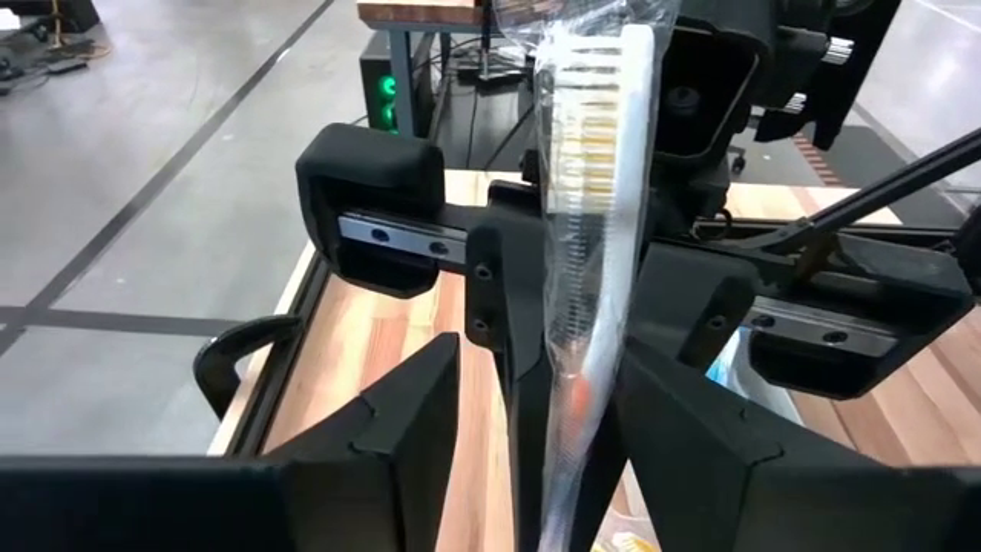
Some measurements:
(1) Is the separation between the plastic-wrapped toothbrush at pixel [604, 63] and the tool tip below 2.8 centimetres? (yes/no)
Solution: No
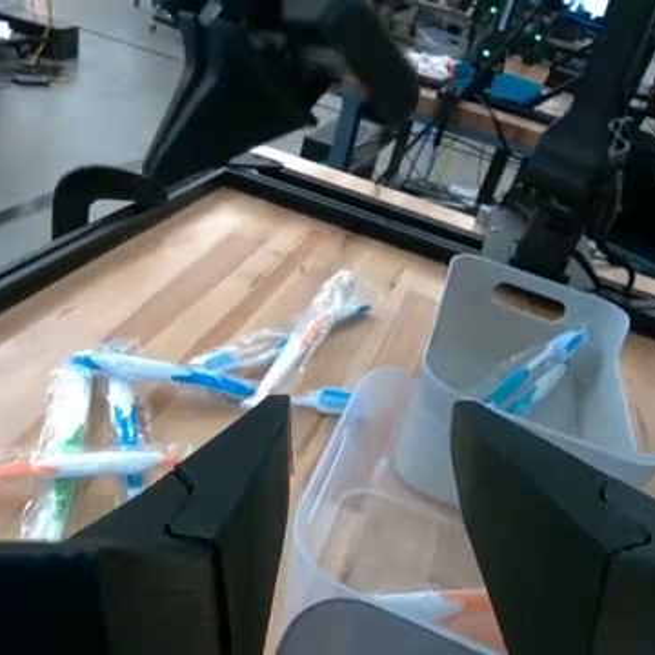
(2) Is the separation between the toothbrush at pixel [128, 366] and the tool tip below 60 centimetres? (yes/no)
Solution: Yes
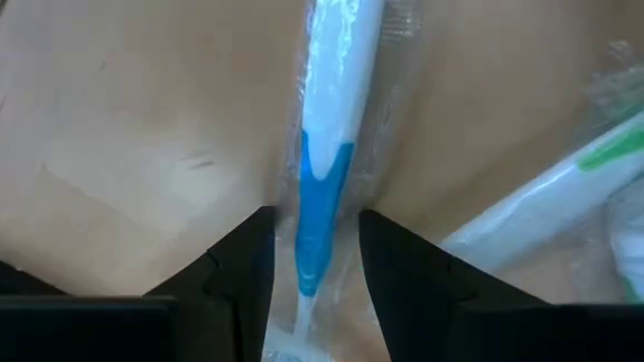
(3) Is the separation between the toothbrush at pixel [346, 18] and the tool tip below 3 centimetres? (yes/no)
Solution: No
